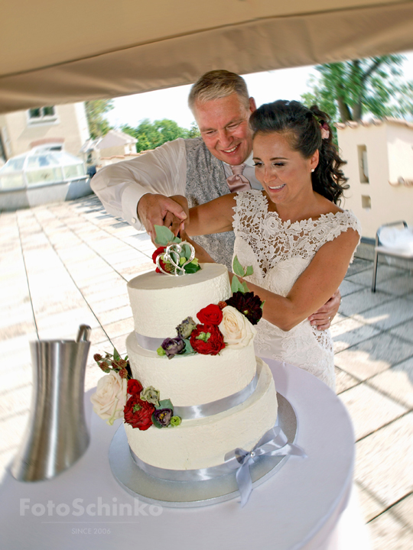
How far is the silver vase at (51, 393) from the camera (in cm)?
98.8
